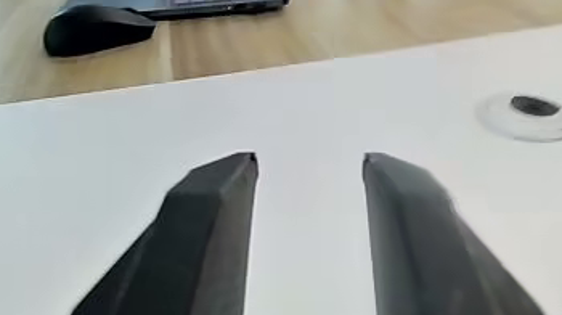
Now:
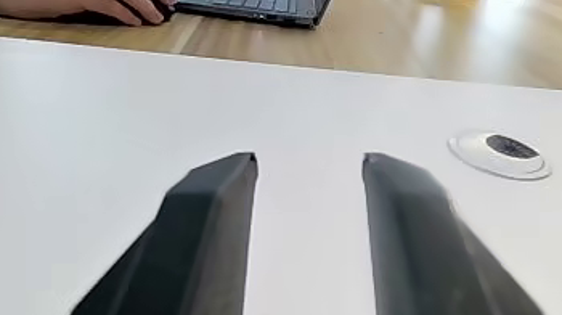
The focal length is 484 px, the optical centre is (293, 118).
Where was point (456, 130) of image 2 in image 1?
[480, 100]
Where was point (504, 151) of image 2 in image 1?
[531, 112]
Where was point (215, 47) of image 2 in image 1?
[201, 58]
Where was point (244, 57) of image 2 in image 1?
[237, 64]
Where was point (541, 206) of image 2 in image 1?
out of view
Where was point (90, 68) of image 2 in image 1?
[100, 125]
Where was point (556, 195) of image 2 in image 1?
out of view
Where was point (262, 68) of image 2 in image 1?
[266, 76]
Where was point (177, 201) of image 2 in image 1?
on the gripper
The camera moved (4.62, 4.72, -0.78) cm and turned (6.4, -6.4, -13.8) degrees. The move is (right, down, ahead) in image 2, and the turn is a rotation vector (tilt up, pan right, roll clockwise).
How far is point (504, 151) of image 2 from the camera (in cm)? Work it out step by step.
Same point in image 1: (531, 112)
Lens distortion: small
Without the rotation = (531, 112) rotated by (-6.4, 6.4, 13.8) degrees = (593, 236)
Disparity in x = 593 - 504 = 89 px
Pixels from centre = 593 - 293 = 300 px
Depth = (focal length * move right - pixels from centre * move ahead) / disparity = (484 * 4.62 - 300 * (-0.78)) / 89 = (2236.08 - (-234)) / 89 = 2470.08 / 89 = 27.8 cm
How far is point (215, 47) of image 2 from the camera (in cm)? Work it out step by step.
Same point in image 1: (201, 58)
Lens distortion: small
Without the rotation = (201, 58) rotated by (-6.4, 6.4, 13.8) degrees = (266, 99)
Disparity in y = 99 - 47 = 52 px
Pixels from centre = 99 - 118 = -19 px
Depth = (focal length * move down - pixels from centre * move ahead) / disparity = (484 * 4.72 - (-19) * (-0.78)) / 52 = (2284.48 - 14.82) / 52 = 2269.66 / 52 = 43.6 cm
